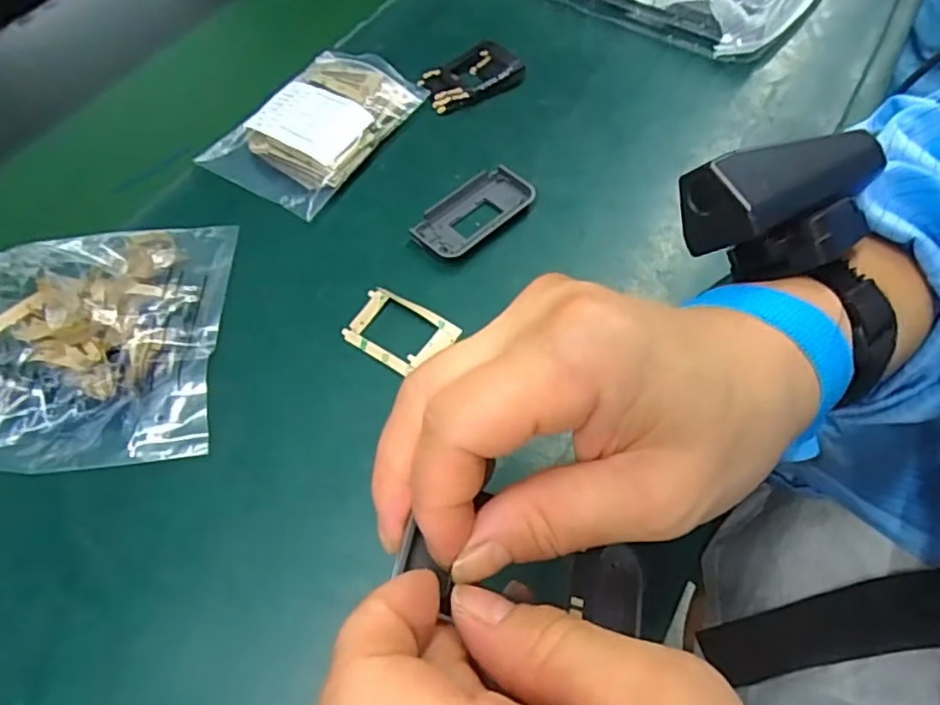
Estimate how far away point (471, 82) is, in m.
0.432
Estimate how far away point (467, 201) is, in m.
0.366
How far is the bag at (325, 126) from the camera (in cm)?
40.5
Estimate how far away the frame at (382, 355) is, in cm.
32.8
